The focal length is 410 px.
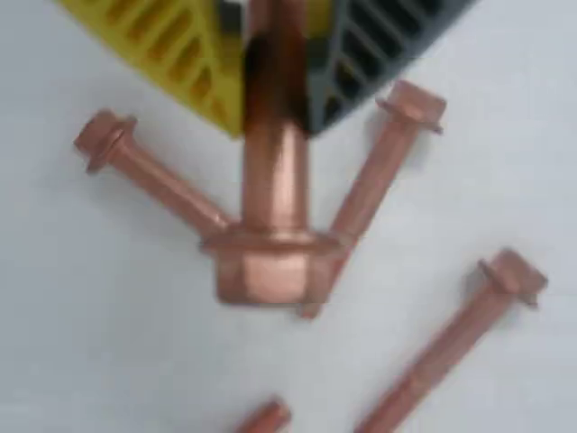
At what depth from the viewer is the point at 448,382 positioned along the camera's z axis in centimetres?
22.6

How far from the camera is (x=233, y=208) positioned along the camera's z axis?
9.25 inches

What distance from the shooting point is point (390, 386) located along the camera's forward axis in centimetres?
22.8

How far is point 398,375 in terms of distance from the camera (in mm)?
229
